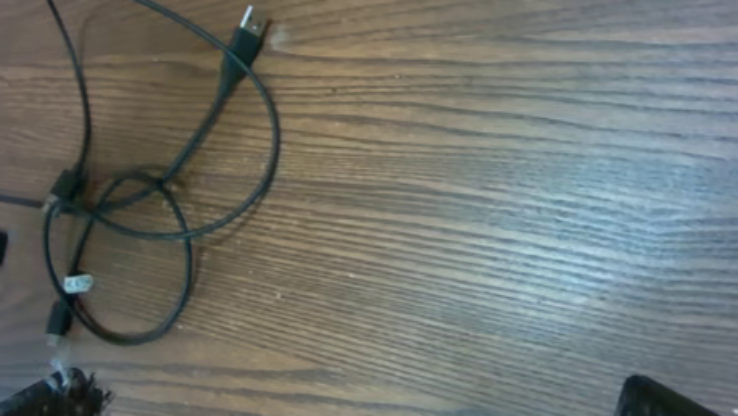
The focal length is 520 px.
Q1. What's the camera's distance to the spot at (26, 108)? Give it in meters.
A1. Close to 0.383 meters.

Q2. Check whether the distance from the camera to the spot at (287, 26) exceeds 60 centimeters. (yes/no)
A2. No.

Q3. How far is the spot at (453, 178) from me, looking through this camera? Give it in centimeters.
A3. About 23.7 centimeters.

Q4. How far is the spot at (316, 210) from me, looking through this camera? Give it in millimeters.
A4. 265 millimeters from the camera.

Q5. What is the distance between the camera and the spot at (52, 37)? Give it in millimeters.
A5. The camera is 382 millimeters from the spot at (52, 37).

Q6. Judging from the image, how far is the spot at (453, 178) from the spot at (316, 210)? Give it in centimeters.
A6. Estimated: 7.2 centimeters.

